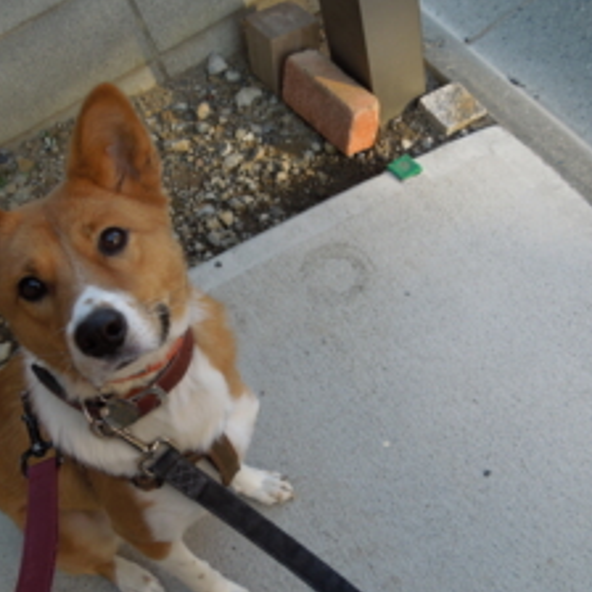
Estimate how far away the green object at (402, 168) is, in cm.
133.9
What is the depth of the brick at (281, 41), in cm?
148.2
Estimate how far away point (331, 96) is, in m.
1.371
